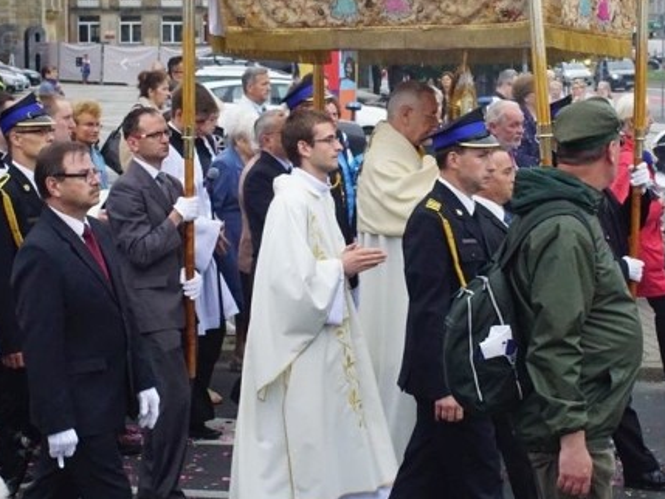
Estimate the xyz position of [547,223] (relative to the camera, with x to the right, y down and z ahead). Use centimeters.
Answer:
(65, -8, 598)

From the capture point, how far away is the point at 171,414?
8.77 metres

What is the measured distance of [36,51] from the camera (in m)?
78.4

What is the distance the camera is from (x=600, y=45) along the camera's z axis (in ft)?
33.1

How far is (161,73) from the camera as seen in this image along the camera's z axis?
14.2 metres

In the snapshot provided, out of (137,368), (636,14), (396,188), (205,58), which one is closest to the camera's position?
(137,368)

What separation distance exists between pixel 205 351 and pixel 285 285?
11.1 ft

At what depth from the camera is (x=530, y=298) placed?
6.03 m

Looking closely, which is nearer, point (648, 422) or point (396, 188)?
point (396, 188)

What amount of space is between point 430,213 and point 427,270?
216mm

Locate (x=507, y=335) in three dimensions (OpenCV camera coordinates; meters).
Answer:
(0.54, 0.26, 6.03)

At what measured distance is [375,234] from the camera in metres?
8.34

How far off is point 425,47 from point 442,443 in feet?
9.22

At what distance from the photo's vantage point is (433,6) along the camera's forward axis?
9.51 metres

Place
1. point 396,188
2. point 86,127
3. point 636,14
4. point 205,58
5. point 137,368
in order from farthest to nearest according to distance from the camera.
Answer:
point 205,58, point 86,127, point 636,14, point 396,188, point 137,368

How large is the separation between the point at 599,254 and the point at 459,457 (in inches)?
61.4

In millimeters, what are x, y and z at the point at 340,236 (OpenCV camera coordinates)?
(32, -54, 8106)

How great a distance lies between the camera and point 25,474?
365 inches

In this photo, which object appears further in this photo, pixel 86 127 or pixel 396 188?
pixel 86 127

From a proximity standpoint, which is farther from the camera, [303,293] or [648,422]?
[648,422]

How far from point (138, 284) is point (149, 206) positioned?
434 millimetres

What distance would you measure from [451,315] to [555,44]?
12.5 ft

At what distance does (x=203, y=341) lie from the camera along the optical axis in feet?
36.6
